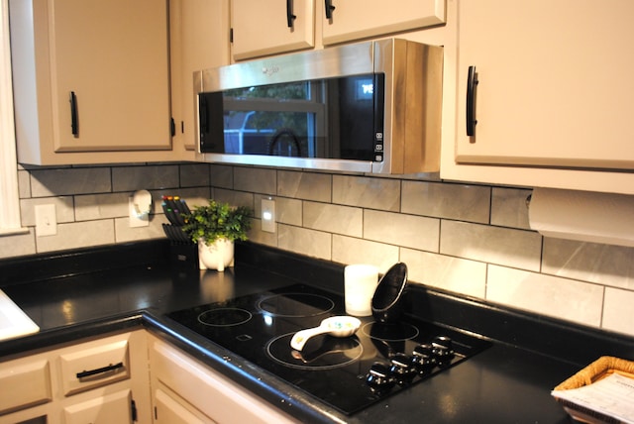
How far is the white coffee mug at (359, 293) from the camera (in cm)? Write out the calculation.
Endpoints: (360, 263), (360, 316)
Actual size ≈ 15.9 cm
Size in the image = 316 - 263 = 53 px
Focal length ≈ 550 px
Distance = focal length * actual size / size in the image = 550 * 15.9 / 53 = 165.0 cm
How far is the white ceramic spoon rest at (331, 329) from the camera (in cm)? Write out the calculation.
Endpoints: (290, 342), (360, 320)
Actual size ≈ 19.7 cm
Size in the image = sqrt((360 - 290)^2 + (342 - 320)^2) = 73 px
Distance = focal length * actual size / size in the image = 550 * 19.7 / 73 = 148.4 cm
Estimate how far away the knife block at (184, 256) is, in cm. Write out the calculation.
Endpoints: (183, 240), (183, 272)
Actual size ≈ 13.1 cm
Size in the image = 272 - 240 = 32 px
Distance = focal length * actual size / size in the image = 550 * 13.1 / 32 = 225.2 cm
